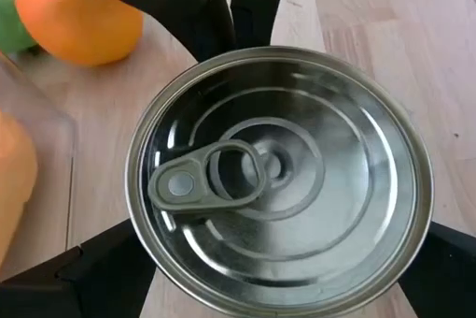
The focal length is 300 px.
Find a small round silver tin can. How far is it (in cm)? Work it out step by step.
Location: (285, 258)
Edges: (126, 185), (432, 185)
Size in the image = 432 - 126 = 306 px
Real size ~ 8.3 cm
Depth = focal length * real size / size in the image = 300 * 8.3 / 306 = 8.1 cm
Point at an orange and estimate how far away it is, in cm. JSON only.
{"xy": [86, 29], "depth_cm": 18.9}
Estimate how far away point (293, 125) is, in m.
0.10
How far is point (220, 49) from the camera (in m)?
0.11
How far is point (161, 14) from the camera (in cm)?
9.0
